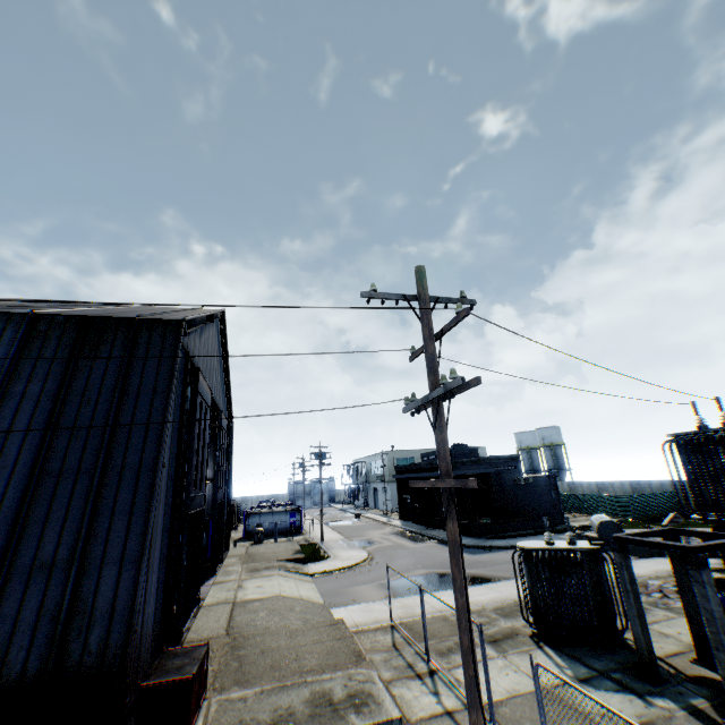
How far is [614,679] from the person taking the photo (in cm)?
1017

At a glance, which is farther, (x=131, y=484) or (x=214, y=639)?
(x=214, y=639)

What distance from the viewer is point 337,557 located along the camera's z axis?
2834 centimetres

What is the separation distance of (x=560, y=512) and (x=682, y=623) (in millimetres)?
26461

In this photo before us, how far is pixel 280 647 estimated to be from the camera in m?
12.4

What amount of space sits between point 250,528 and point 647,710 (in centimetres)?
4053

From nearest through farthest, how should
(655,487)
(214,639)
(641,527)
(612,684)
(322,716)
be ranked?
(322,716) < (612,684) < (214,639) < (641,527) < (655,487)

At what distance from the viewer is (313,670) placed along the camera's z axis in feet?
35.2

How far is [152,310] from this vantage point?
1748 centimetres

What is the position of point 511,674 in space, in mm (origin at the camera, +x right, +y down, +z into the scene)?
(4411, 9242, 10734)

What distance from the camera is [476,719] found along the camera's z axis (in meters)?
4.79

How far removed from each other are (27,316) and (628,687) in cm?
2032

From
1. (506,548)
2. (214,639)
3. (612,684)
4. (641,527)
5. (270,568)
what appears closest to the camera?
(612,684)

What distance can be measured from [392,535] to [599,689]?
30.7m

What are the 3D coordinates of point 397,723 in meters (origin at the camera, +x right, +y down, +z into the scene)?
(0.80, 8.34, 8.38)

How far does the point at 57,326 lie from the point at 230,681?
11.8 metres

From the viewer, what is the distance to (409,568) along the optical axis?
2459 cm

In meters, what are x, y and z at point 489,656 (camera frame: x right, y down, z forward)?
(4.17, 9.62, 11.86)

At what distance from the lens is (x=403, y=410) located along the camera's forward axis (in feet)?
23.6

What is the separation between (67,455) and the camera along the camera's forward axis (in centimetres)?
964

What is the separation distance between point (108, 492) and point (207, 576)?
56.9 feet

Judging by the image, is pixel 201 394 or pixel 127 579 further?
pixel 201 394

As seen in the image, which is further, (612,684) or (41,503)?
(612,684)
